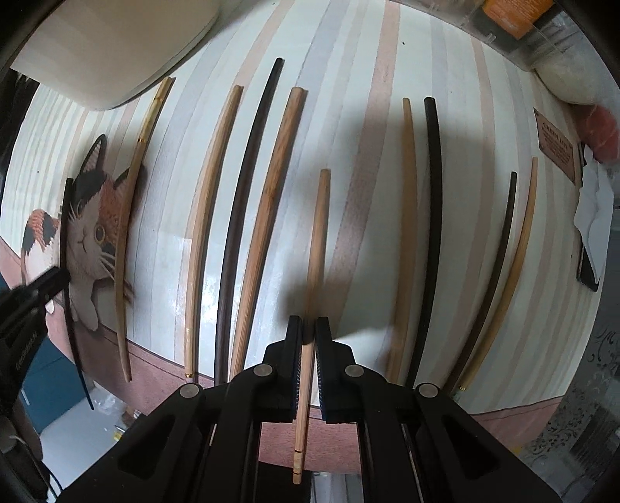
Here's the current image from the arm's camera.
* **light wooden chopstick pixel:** column 319, row 239
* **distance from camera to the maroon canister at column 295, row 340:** no maroon canister in view
